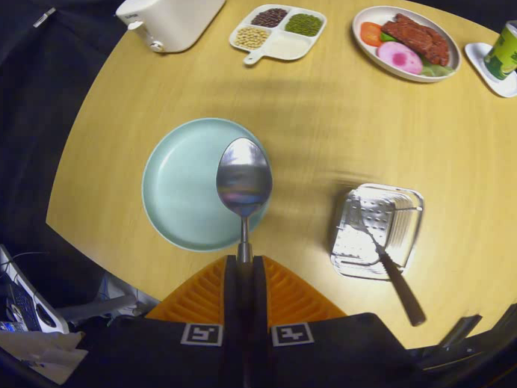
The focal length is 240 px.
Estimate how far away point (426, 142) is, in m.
0.278
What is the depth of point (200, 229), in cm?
33.3
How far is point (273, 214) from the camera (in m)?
0.318
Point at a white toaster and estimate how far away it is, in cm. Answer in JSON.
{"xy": [171, 4], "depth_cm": 34.1}
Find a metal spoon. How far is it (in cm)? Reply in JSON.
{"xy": [243, 177], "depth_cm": 15.3}
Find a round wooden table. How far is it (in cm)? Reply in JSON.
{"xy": [435, 138], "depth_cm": 27.4}
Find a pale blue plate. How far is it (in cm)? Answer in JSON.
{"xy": [183, 183], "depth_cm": 35.9}
